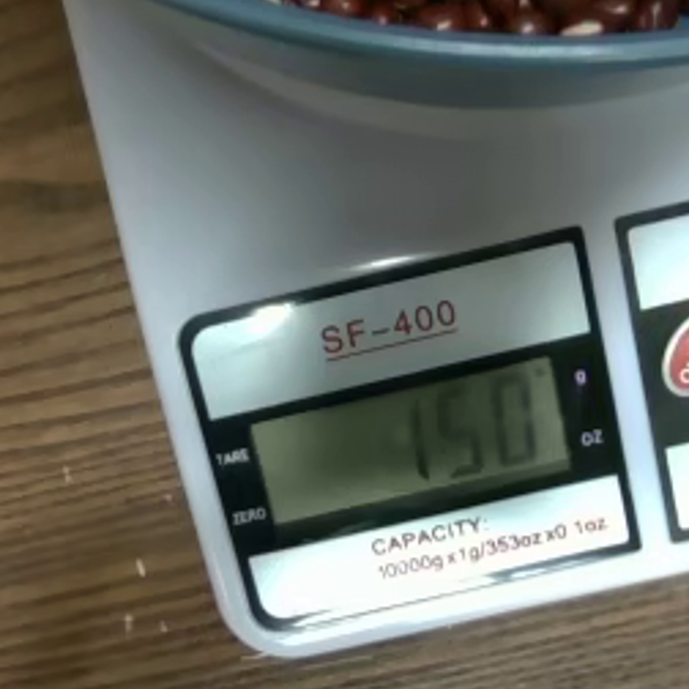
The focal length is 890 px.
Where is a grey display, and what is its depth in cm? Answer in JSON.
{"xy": [466, 433], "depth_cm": 15.1}
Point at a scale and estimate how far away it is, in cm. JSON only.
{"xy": [635, 337], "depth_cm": 14.8}
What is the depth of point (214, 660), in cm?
17.2
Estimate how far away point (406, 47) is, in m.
0.064
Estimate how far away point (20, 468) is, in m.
0.169
